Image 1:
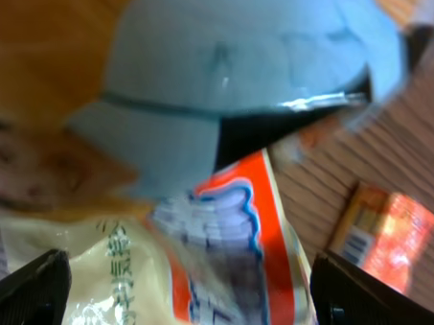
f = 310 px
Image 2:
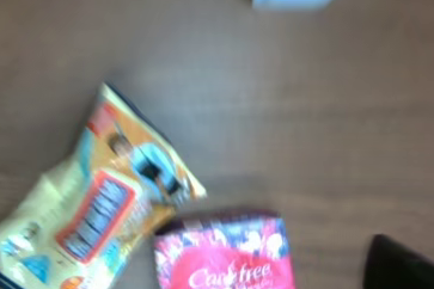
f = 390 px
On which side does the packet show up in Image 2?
left
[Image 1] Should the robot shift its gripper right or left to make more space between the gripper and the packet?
left
